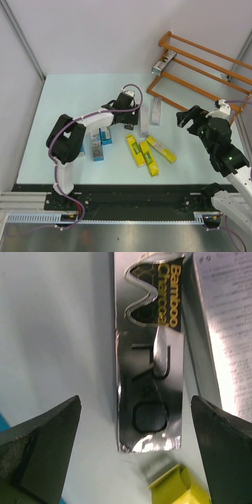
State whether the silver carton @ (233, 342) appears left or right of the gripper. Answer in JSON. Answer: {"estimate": "right"}
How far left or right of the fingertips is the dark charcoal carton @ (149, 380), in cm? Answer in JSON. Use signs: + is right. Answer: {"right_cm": 1.0}
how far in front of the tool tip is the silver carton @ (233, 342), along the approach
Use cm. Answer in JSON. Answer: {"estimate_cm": 2.9}
